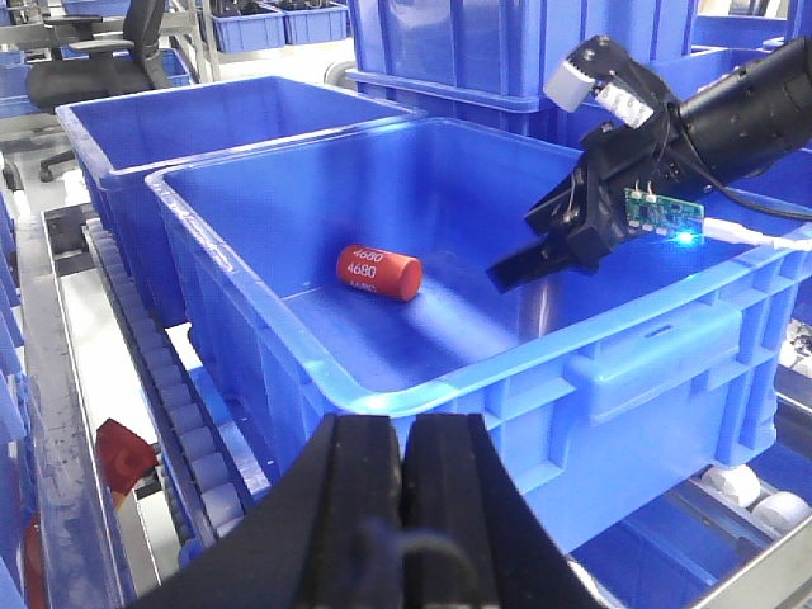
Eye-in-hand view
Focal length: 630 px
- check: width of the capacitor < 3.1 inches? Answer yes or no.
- yes
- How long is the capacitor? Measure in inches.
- 3.7 inches
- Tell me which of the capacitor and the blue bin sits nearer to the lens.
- the blue bin
